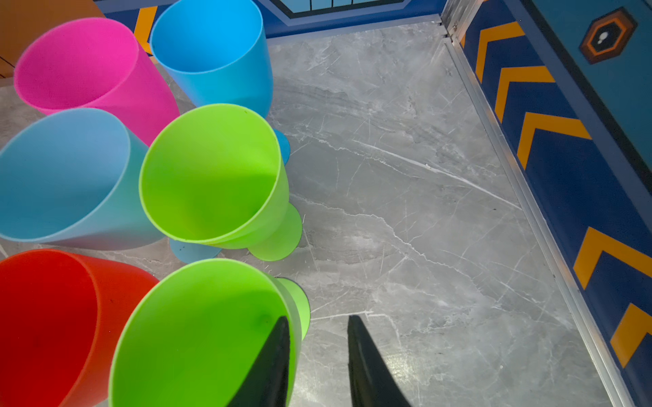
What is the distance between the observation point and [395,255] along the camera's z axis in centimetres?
27.6

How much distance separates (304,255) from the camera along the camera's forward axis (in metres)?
0.278

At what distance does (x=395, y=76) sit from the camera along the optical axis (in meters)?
0.364

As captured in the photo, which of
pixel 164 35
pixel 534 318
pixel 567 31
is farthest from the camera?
pixel 567 31

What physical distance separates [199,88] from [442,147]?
11.97 inches

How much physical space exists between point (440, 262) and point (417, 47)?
0.329 m

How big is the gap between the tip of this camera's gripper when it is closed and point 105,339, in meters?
0.106

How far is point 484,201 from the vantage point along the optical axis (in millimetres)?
295

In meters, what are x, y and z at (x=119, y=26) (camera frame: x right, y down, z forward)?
(-0.154, -0.123, 0.176)

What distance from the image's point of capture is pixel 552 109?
304mm

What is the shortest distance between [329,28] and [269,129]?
38.1 centimetres

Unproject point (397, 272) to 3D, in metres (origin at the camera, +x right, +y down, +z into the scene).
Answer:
(0.093, 0.084, 0.270)

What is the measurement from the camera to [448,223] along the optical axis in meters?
0.287

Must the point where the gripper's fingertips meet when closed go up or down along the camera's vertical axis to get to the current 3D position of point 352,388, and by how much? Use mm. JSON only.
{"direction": "down", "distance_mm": 18}

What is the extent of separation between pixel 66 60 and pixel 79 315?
18.6 centimetres

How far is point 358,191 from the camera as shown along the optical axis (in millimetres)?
303

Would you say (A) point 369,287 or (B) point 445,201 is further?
(B) point 445,201

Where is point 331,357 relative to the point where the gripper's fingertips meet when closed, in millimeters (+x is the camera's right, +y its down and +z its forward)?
(16, 111, 150)

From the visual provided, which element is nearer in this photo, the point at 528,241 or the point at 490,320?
the point at 490,320

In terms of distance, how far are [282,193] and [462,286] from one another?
0.797 ft

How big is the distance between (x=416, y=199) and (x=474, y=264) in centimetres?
9.6

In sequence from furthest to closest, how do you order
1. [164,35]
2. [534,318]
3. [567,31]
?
1. [567,31]
2. [534,318]
3. [164,35]

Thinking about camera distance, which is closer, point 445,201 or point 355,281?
point 355,281

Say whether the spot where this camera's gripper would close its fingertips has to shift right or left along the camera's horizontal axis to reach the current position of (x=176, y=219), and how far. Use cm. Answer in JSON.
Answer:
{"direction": "left", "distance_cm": 9.1}

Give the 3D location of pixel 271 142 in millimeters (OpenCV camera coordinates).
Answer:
(-31, -34, 153)

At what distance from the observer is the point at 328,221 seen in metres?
0.291

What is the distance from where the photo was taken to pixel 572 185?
0.294 m
